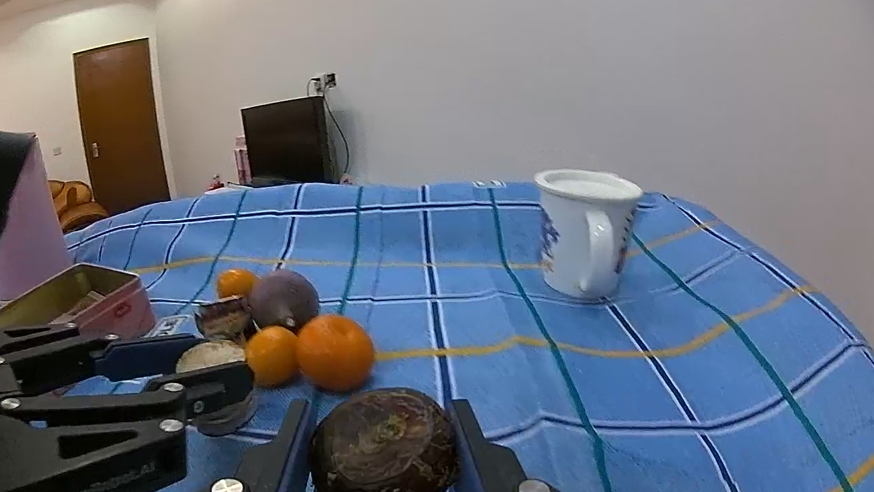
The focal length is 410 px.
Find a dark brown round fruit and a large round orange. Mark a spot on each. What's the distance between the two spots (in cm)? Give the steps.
Dark brown round fruit: at (384, 452), depth ≈ 9.6 cm
Large round orange: at (336, 352), depth ≈ 23.8 cm
Difference across the image ≈ 2.6 cm
Depth difference = 23.8 − 9.6 = 14.2 cm
Straight-line distance = √(difference across the image² + depth difference²) = √(2.6² + 14.2²) = 14.4 cm
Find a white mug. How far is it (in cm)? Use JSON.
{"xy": [590, 210], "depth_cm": 28.9}
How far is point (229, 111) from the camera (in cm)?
262.1
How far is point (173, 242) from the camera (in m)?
0.469
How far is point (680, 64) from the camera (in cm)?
76.1
